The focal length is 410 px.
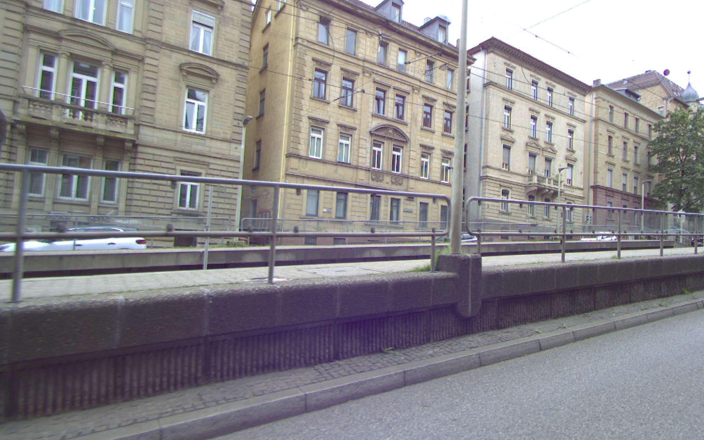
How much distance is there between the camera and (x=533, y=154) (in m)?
36.7

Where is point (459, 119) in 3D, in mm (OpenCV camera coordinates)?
(1383, -1240, 5188)

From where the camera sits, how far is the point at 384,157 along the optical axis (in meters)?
27.6

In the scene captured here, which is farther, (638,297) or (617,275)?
(638,297)

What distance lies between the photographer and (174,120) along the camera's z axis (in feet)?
68.0

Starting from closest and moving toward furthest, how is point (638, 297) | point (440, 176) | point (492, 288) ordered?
point (492, 288), point (638, 297), point (440, 176)

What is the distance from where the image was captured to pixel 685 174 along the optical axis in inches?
1644

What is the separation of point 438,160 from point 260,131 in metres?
13.0

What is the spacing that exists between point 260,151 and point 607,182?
37777mm

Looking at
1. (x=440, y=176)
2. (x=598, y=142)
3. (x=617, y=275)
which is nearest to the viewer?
(x=617, y=275)

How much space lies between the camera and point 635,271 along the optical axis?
7.17m

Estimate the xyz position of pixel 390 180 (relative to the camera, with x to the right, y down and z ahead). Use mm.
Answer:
(2694, -2618, 27806)

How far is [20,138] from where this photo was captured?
57.6ft

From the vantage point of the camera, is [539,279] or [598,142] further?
[598,142]

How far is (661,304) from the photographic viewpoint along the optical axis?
6806 millimetres

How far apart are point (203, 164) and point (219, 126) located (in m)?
2.16

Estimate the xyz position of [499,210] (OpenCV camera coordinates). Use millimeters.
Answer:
(12338, -768, 33714)

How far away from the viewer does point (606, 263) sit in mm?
6546

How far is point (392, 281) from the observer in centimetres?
425

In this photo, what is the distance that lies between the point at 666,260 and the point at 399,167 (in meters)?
21.1

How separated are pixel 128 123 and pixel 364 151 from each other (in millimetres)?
13380

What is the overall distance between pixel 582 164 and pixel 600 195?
3.67 metres
